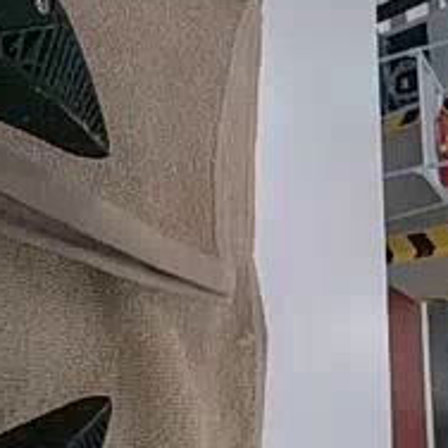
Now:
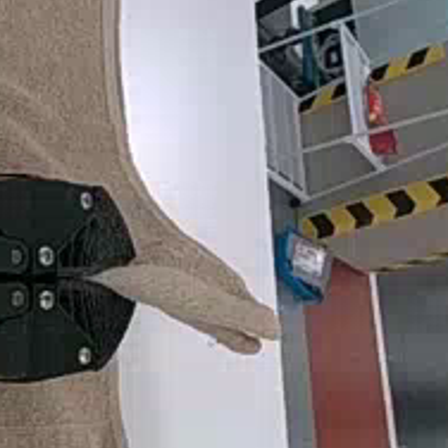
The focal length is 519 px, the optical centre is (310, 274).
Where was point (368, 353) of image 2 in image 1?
[414, 385]
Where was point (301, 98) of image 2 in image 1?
hidden
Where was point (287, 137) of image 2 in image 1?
hidden
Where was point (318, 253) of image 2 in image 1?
hidden
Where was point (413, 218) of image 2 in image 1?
out of view
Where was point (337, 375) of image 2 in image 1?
hidden
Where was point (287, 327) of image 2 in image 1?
hidden
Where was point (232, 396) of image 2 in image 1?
out of view
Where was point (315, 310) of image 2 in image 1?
hidden
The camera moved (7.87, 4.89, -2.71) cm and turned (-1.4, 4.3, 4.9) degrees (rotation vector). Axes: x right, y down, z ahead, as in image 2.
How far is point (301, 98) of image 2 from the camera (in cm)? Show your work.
In image 1: hidden, so can't triangulate
Depth by eye ~ 251.1 cm
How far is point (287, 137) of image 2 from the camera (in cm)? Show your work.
In image 1: hidden, so can't triangulate
Depth by eye ~ 228.2 cm
